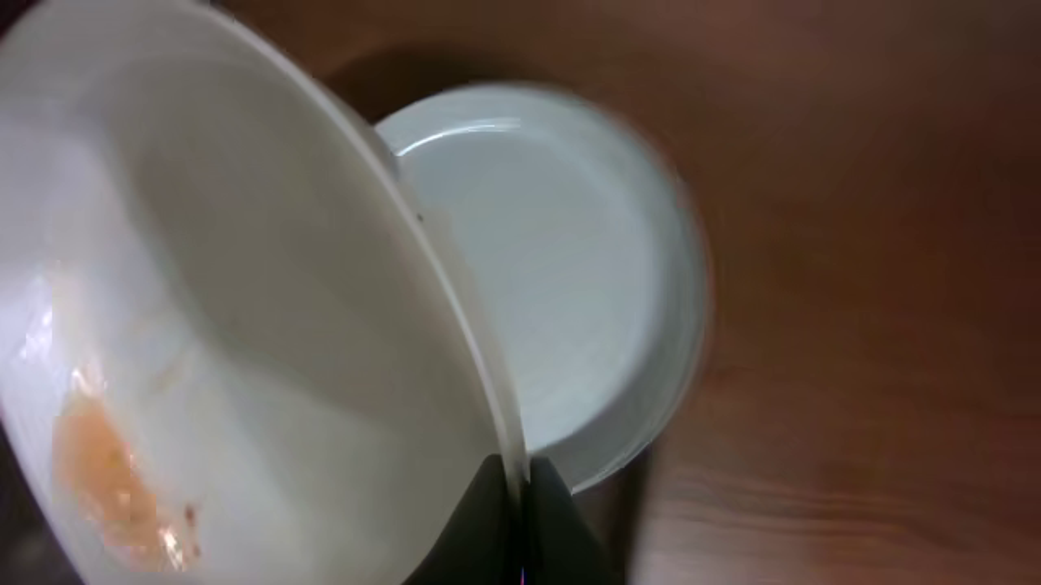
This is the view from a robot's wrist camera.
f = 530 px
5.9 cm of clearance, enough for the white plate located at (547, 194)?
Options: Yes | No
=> No
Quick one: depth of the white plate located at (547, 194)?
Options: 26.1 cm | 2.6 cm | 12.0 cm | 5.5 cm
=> 26.1 cm
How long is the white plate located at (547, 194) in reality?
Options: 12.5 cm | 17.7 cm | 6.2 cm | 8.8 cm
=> 17.7 cm
